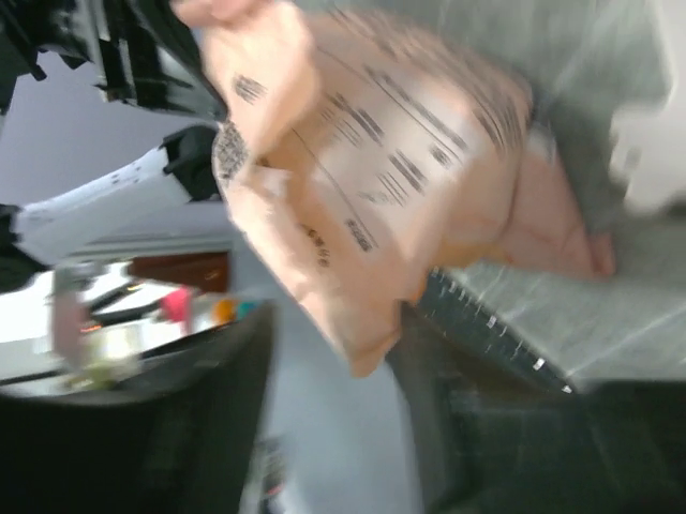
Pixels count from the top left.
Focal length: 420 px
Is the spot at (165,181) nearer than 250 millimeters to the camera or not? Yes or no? no
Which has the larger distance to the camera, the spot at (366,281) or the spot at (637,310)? the spot at (637,310)
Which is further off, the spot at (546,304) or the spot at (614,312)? the spot at (546,304)
